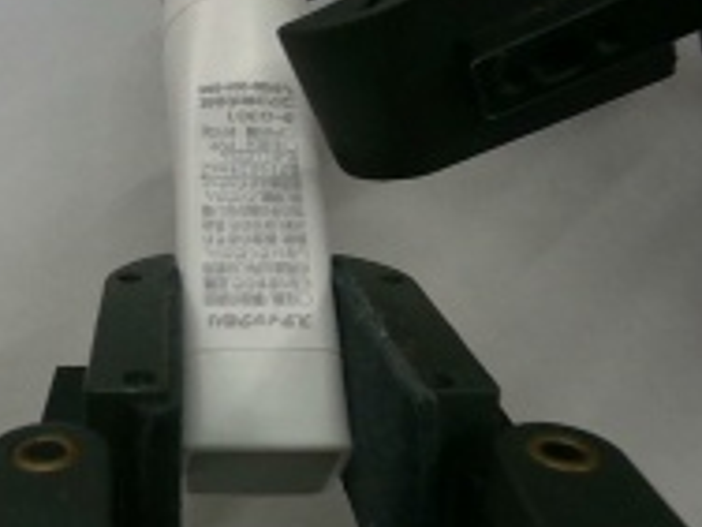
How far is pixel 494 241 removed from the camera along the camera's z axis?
0.170 meters

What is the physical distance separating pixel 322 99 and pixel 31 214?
7.7cm

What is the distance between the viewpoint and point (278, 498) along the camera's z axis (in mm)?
128

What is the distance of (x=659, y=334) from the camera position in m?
0.164

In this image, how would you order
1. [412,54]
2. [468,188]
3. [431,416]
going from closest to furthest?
[431,416] → [412,54] → [468,188]

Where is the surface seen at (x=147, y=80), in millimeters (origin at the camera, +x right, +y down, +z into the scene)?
(-46, -41, 177)

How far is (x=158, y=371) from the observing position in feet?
0.230

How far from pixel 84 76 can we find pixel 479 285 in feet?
0.314

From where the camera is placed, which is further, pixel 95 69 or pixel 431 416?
pixel 95 69

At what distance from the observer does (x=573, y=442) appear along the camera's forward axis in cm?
7.3

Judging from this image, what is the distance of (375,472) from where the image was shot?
7.9cm

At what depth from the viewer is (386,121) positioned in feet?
0.322

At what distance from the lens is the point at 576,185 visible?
18.4 centimetres

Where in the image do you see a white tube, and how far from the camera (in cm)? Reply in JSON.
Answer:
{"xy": [244, 222], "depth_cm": 9.0}

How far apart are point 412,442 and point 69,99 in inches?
5.03

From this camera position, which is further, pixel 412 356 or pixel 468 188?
pixel 468 188

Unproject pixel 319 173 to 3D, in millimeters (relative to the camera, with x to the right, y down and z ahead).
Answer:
(-4, -11, 98)

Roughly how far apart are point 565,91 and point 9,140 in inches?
4.42
